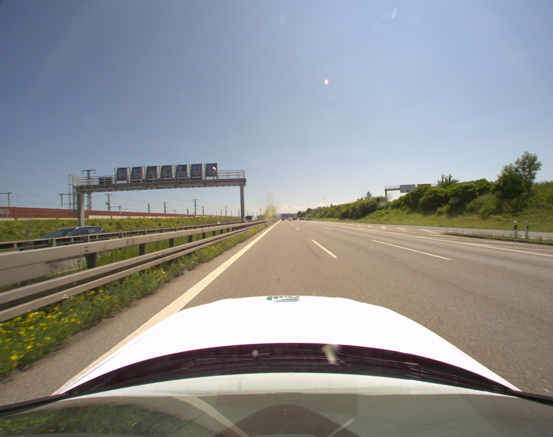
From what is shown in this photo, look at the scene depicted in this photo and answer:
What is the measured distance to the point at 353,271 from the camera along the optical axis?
5669 mm

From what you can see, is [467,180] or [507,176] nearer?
[507,176]

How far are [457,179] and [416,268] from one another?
44.1 metres

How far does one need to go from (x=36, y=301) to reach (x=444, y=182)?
168ft

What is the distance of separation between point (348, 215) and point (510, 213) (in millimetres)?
47631

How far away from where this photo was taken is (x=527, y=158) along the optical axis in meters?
24.7

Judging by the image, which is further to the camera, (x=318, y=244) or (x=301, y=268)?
(x=318, y=244)

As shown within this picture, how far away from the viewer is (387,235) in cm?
1598

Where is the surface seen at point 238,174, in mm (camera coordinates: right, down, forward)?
(-5014, -4996, 24672)

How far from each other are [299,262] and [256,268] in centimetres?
145

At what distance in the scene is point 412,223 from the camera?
114ft

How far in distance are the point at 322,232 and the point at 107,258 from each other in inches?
654

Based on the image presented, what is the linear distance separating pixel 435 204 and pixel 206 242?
136 feet

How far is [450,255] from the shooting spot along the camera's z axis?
7.49 metres

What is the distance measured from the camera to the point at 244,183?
25319mm

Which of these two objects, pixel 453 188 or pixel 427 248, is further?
pixel 453 188

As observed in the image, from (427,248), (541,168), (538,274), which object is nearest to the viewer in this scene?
(538,274)

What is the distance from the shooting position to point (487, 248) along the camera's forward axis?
356 inches

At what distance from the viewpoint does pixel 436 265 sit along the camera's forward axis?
241 inches

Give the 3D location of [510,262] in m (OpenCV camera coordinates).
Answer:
(7.00, 1.37, 6.31)

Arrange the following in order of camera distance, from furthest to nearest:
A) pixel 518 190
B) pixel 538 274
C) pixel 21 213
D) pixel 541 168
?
pixel 21 213
pixel 518 190
pixel 541 168
pixel 538 274

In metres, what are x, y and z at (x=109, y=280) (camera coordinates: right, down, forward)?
(-3.02, 1.09, 3.65)

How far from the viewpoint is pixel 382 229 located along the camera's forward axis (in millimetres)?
22042
